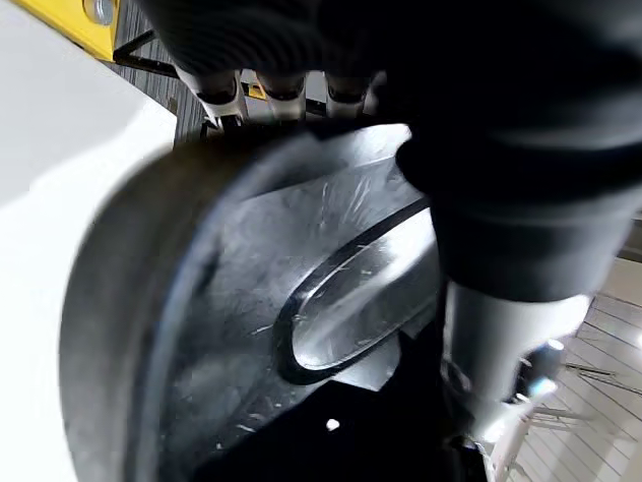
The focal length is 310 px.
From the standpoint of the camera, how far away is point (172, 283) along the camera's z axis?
0.086 m

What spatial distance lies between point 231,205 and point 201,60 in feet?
0.122

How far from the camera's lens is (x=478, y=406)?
0.308 ft

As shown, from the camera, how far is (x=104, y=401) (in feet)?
0.339

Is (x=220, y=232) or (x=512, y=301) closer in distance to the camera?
(x=512, y=301)

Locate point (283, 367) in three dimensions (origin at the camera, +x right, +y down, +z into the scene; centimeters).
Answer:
(-1.7, 5.8, 14.1)

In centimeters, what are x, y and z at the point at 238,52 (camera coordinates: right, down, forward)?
(-2.0, -4.5, 7.6)

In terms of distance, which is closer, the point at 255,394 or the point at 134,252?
the point at 134,252

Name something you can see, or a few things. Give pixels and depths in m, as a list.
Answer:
- housing (302,302): 0.134 m

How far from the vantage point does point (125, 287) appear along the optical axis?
9.9 centimetres

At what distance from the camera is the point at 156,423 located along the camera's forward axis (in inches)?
4.00

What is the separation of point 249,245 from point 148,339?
4.0 cm

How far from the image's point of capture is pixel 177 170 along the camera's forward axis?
4.13 inches

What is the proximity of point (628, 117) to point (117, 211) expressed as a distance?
0.127 meters

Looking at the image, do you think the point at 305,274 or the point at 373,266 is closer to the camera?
the point at 305,274

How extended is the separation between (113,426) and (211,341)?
38 millimetres

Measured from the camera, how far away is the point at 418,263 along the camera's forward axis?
181 mm

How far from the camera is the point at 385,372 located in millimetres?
196
